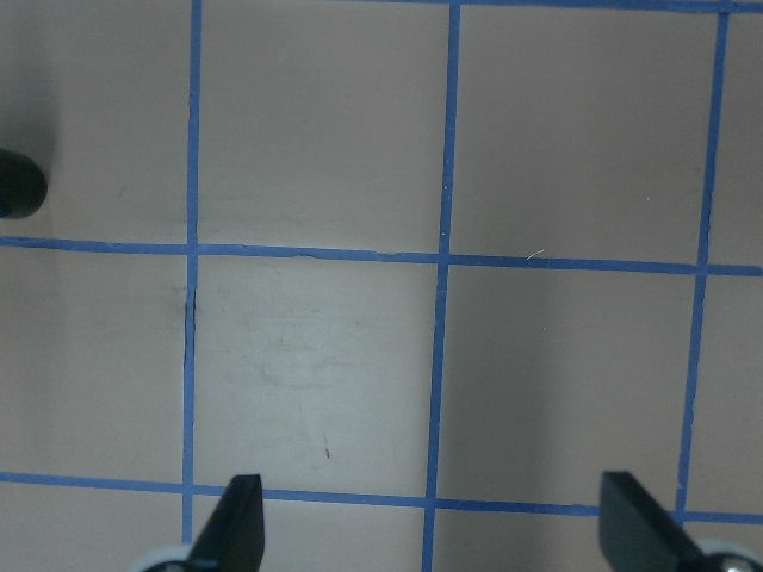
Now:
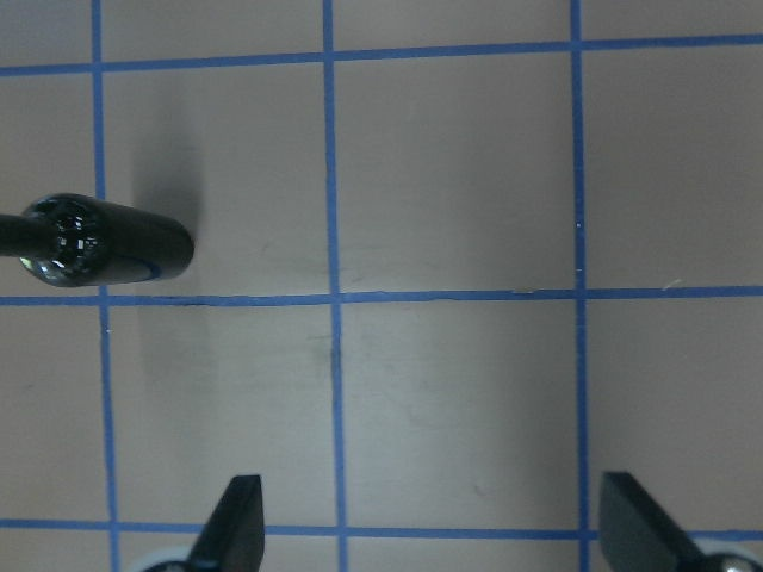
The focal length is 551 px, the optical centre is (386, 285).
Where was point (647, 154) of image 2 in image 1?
[519, 119]
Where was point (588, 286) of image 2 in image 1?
[452, 251]
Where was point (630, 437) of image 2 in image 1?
[484, 408]
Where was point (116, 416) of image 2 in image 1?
out of view
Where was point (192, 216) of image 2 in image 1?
[46, 153]
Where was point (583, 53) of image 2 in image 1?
[462, 6]
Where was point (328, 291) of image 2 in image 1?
[185, 241]
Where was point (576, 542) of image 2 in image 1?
[421, 510]
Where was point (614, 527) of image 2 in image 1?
on the gripper
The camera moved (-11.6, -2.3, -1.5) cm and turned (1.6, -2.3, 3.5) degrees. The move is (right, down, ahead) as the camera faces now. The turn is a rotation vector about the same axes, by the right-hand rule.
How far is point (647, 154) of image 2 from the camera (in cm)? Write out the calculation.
Same point in image 1: (519, 119)
Lens distortion: small
Corrected for the turn = (519, 119) rotated by (-1.6, 2.3, -3.5) degrees = (531, 126)
Parallax in x = 531 - 647 = -116 px
Pixels from centre = 531 - 386 = 145 px
Depth = (focal length * move right - pixels from centre * move ahead) / parallax = (551 * (-11.6) - 145 * (-1.5)) / (-116) = (-6391.6 - (-217.5)) / (-116) = -6174.1 / (-116) = 53.2 cm
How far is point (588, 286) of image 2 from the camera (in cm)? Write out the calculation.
Same point in image 1: (452, 251)
Lens distortion: small
Corrected for the turn = (452, 251) rotated by (-1.6, 2.3, -3.5) degrees = (473, 262)
Parallax in x = 473 - 588 = -115 px
Pixels from centre = 473 - 386 = 87 px
Depth = (focal length * move right - pixels from centre * move ahead) / parallax = (551 * (-11.6) - 87 * (-1.5)) / (-115) = (-6391.6 - (-130.5)) / (-115) = -6261.1 / (-115) = 54.4 cm
